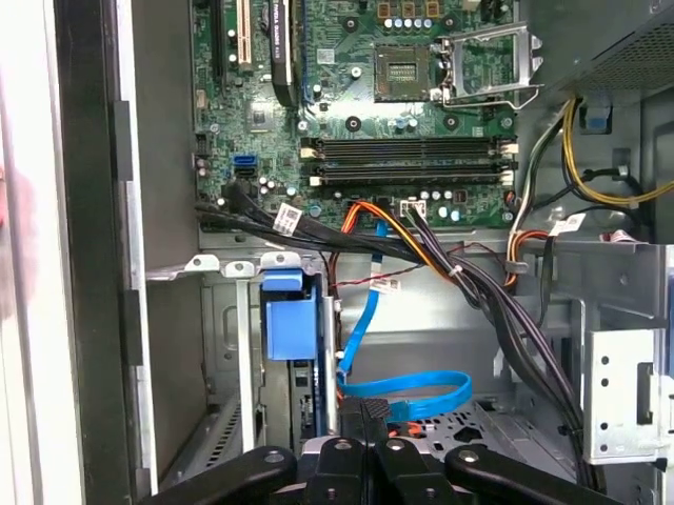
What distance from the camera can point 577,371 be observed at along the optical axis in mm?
248

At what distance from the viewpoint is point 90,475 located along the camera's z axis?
16.9cm

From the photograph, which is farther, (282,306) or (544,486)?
(282,306)

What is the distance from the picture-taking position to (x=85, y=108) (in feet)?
0.527

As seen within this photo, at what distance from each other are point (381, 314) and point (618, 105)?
25.2cm

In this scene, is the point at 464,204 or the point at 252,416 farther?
the point at 464,204

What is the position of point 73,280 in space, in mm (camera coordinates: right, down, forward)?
(-104, 9, 164)

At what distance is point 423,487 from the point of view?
91 millimetres

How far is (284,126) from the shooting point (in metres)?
0.317

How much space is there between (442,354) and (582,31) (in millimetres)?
245

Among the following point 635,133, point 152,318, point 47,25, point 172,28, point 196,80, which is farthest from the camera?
point 635,133

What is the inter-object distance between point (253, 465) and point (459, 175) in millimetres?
248

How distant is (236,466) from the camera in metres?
0.103

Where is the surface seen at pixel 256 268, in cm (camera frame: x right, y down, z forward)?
(-3.4, 0.5, 18.1)

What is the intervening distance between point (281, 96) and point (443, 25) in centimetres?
14.4

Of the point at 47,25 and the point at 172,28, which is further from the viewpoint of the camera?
the point at 172,28

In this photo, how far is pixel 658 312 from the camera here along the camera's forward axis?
18.8 cm

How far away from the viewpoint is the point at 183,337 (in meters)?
0.284

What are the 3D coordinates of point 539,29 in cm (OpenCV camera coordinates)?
(14.6, -16.2, 29.5)

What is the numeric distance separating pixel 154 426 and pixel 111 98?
0.445 feet

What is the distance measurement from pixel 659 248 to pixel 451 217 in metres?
0.145

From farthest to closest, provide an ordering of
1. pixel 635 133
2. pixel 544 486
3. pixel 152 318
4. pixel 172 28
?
pixel 635 133, pixel 172 28, pixel 152 318, pixel 544 486

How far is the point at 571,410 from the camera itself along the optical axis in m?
0.216
